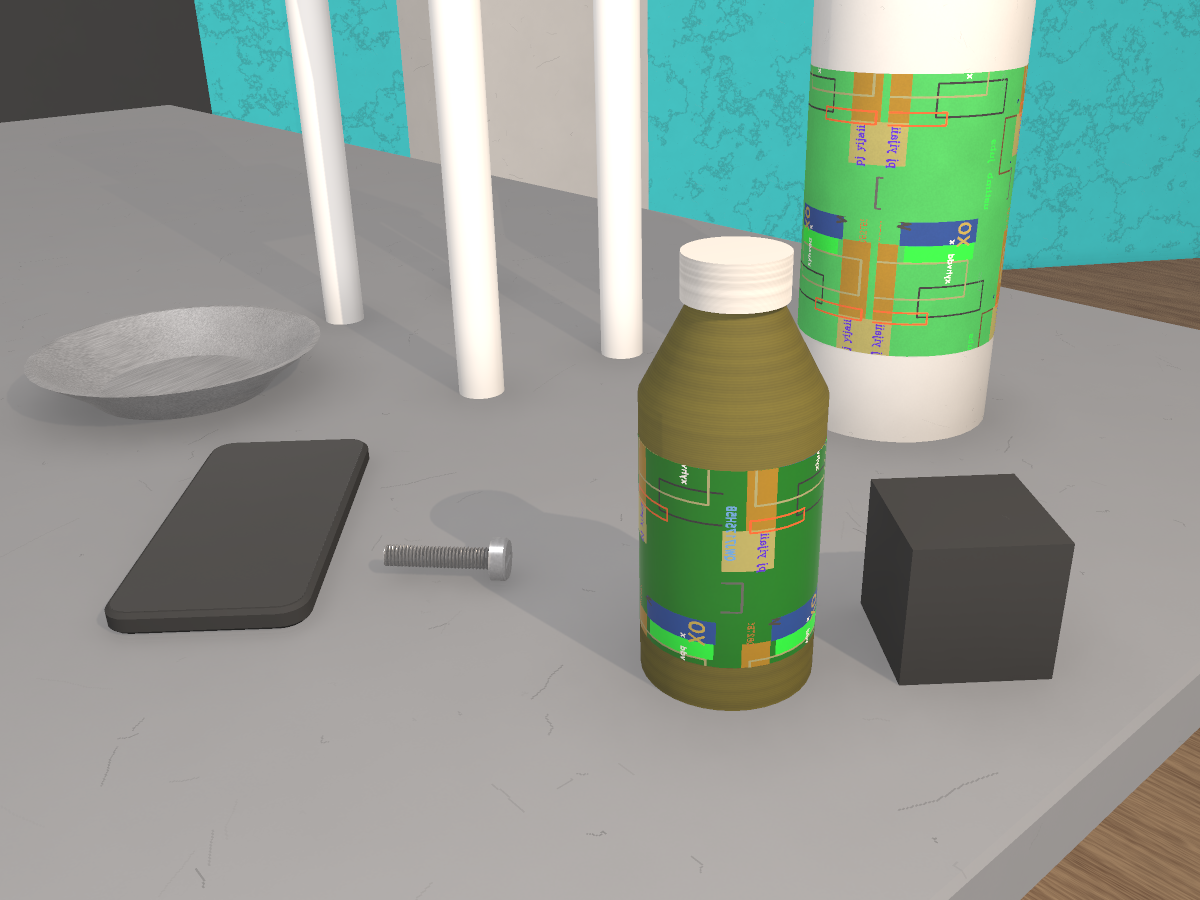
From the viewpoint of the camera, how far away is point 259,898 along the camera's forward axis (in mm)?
267

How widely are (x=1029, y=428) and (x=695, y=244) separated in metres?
0.268

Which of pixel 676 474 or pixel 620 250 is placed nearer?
pixel 676 474

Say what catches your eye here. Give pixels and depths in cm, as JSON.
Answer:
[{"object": "bolt", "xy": [455, 557], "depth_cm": 39.5}, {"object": "cube", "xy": [964, 579], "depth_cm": 32.2}]

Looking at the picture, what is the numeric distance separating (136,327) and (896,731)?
47.3cm

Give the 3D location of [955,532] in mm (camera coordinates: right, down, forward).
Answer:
(103, 24, 327)

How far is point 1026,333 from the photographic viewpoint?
2.062ft

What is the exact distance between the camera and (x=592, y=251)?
0.817 meters

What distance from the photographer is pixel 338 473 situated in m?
0.463

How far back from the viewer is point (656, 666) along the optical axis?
0.336 meters

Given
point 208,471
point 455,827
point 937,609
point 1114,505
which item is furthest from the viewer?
point 208,471

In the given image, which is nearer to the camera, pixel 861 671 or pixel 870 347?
pixel 861 671

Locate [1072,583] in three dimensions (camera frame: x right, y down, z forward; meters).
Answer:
(0.162, 0.046, 0.387)

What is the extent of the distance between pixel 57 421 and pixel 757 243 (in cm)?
38.9

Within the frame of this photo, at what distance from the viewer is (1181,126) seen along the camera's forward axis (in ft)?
10.718

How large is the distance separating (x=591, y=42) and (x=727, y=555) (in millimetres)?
1361

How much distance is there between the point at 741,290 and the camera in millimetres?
288

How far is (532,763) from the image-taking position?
309 mm
